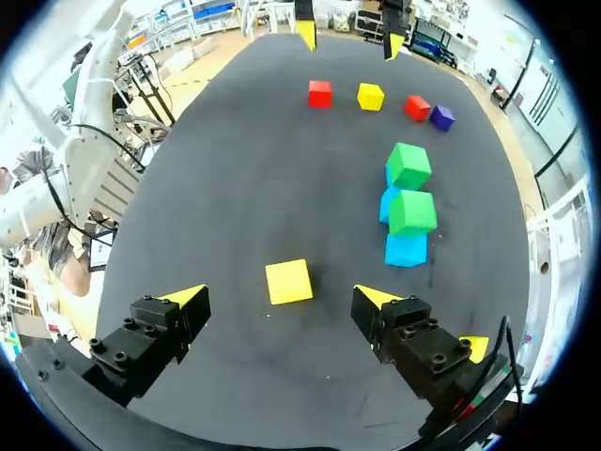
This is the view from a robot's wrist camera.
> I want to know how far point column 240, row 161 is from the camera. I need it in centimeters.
22.0
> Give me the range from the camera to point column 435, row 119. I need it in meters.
0.228
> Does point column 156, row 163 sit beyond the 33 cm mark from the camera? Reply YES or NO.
NO
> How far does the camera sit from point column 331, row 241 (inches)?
7.1
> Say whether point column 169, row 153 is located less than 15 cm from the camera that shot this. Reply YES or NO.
NO
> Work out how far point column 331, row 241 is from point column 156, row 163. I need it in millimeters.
255
